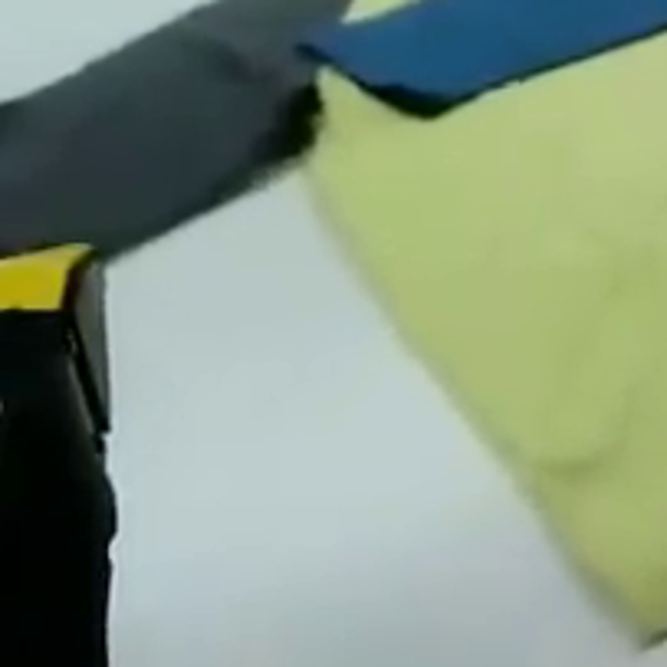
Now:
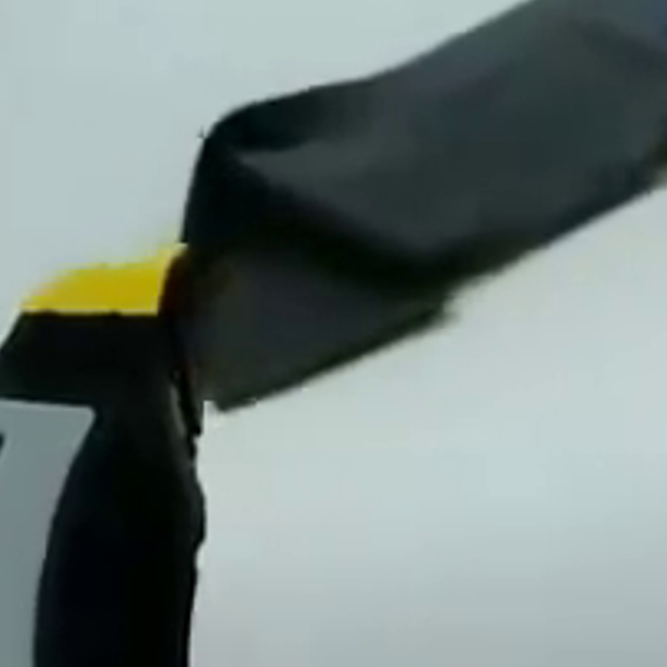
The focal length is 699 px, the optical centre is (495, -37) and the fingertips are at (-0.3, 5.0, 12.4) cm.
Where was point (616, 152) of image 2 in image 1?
[211, 164]
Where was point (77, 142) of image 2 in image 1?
out of view
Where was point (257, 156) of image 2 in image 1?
out of view
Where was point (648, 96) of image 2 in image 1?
[247, 110]
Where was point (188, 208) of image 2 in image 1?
out of view
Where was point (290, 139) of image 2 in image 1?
out of view
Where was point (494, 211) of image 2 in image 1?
[94, 223]
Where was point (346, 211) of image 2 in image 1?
out of view
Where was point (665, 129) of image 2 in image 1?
[256, 141]
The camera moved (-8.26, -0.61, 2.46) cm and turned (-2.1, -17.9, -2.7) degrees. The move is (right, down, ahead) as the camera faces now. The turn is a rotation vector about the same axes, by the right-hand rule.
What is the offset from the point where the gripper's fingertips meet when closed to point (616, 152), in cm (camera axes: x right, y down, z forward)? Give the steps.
In image 1: (211, 164)
Lens distortion: too large to triangulate
Depth by eye ≈ 26.5 cm
Right of the camera ≈ 4.7 cm
Down from the camera ≈ 7.4 cm
From the fingertips = (right, down, depth) - fingertips = (4.7, 7.4, 26.5) - (-0.3, 5.0, 12.4) = (5.0, 2.4, 14.1) cm
Between the fingers? no
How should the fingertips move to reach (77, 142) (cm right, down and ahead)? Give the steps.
In image 1: out of view, so can't triangulate
Depth by eye ≈ 26.8 cm
Right of the camera ≈ -19.0 cm
Down from the camera ≈ 8.1 cm
From the fingertips = (right, down, depth) - fingertips = (-19.0, 8.1, 26.8) - (-0.3, 5.0, 12.4) = (-18.7, 3.1, 14.4) cm
Between the fingers? no
